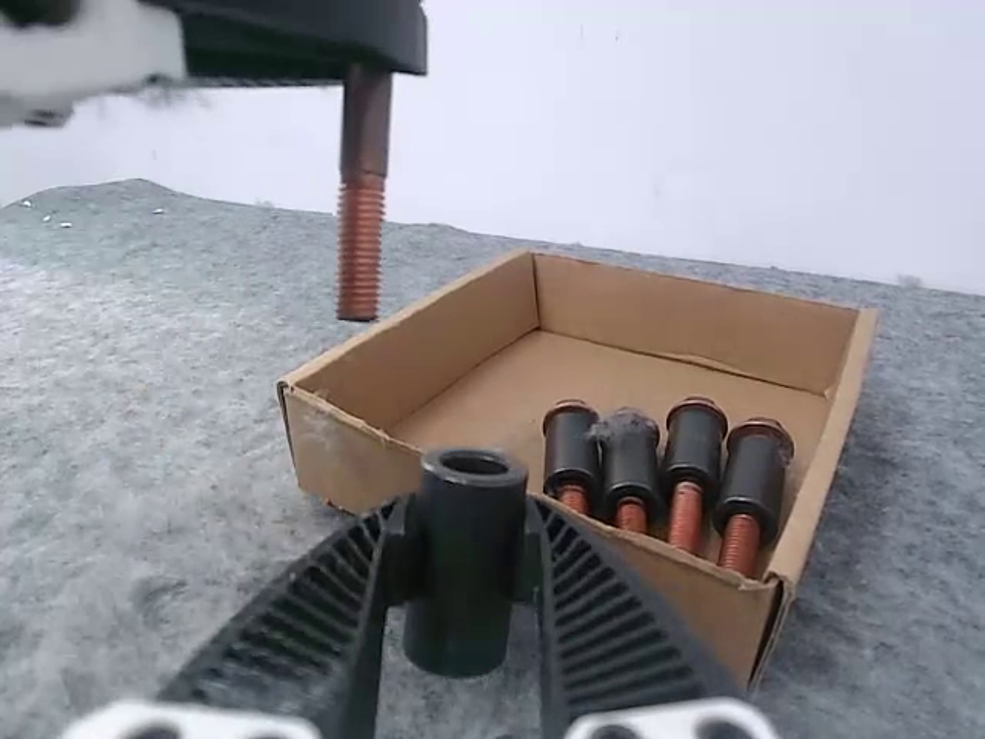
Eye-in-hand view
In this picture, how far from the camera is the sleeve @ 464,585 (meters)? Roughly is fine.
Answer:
About 0.11 meters
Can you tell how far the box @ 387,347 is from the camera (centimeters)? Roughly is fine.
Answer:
About 24 centimeters
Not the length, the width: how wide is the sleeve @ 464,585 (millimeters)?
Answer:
About 16 millimeters
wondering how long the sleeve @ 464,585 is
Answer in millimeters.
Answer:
About 37 millimeters
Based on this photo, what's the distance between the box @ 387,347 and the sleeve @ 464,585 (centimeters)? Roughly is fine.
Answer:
About 14 centimeters
